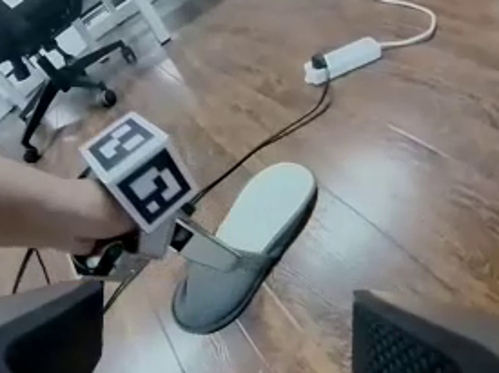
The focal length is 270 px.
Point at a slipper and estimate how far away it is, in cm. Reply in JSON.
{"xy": [273, 209], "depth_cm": 44.1}
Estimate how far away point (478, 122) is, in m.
0.391
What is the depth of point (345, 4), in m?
0.832
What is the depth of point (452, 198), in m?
0.344
